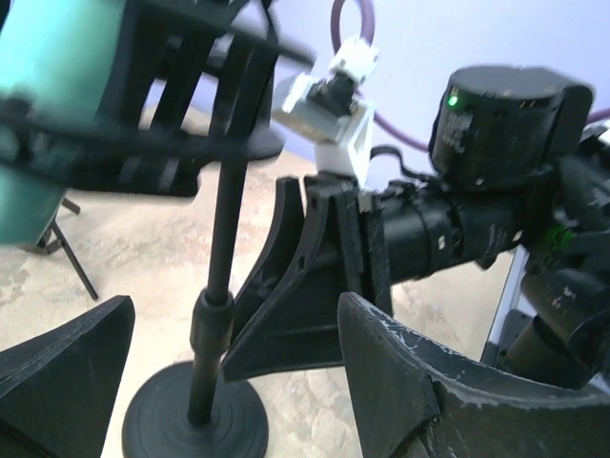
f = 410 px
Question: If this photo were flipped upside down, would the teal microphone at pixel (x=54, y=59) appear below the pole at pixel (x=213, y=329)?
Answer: Yes

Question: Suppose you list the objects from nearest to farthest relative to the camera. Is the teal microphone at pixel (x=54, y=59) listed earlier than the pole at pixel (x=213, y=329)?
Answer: Yes

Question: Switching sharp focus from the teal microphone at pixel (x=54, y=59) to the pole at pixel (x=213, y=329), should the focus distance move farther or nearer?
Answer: Farther

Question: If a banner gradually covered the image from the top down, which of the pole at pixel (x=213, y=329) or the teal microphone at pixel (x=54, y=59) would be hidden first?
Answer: The teal microphone

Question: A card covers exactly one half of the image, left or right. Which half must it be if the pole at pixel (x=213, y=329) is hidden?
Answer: Left

